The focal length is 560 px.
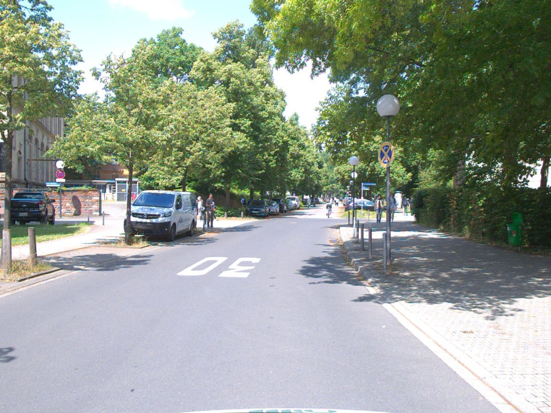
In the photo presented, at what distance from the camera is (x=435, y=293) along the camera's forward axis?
9.30m

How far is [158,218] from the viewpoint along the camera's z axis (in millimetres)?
21025

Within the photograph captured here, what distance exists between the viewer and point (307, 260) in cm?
1464

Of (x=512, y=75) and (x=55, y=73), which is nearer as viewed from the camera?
(x=512, y=75)

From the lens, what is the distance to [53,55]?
11.0 meters

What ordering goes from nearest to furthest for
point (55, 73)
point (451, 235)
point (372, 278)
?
point (372, 278) < point (55, 73) < point (451, 235)

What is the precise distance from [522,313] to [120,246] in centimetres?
1367

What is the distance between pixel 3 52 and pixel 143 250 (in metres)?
8.00

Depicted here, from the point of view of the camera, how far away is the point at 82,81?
1195cm

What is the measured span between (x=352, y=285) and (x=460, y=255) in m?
5.52

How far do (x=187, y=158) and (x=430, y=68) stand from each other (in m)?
16.6

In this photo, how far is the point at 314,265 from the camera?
13563mm

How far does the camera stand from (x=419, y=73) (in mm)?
12384

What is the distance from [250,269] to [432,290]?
4.27 meters

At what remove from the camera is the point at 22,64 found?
37.3 ft

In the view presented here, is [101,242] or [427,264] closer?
[427,264]

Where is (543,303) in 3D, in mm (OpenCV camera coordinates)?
(3926, 1358, 8237)

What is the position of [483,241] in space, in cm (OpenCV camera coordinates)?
(713, 115, 1925)

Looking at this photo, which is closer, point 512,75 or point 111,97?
point 512,75

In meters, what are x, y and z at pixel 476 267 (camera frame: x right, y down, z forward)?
(4.40, 1.27, 12.28)

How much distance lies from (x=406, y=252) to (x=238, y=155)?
96.1 feet

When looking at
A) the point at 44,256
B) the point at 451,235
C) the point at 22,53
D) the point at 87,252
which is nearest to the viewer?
the point at 22,53

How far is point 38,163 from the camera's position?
5393 cm
